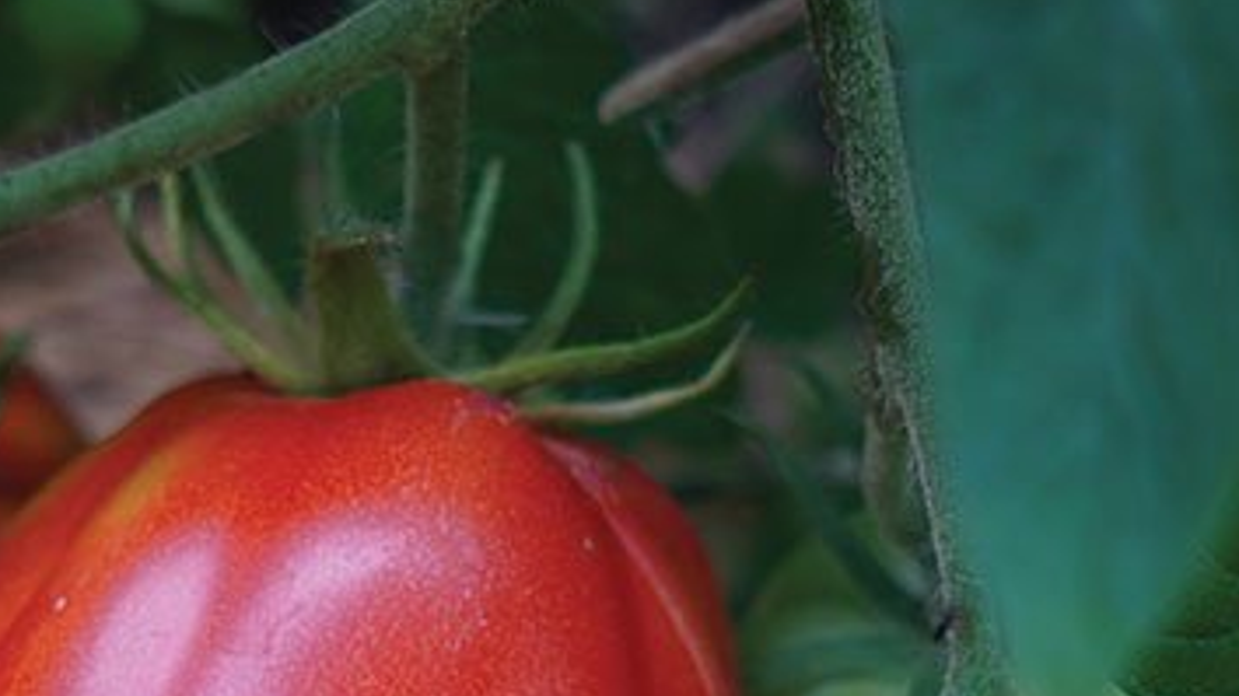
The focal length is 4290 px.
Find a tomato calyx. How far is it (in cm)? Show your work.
Location: (418, 327)
Edge pixels: (131, 250), (733, 368)
Span in pixels = √((733 - 131)² + (368 - 250)²) = 613 px
True span ≈ 5.3 cm
Distance = focal length · true span / span in pixels = 4290 · 5.3 / 613 = 37.1 cm
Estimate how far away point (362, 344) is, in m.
0.372
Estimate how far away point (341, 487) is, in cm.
35.6
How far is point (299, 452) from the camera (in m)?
0.361
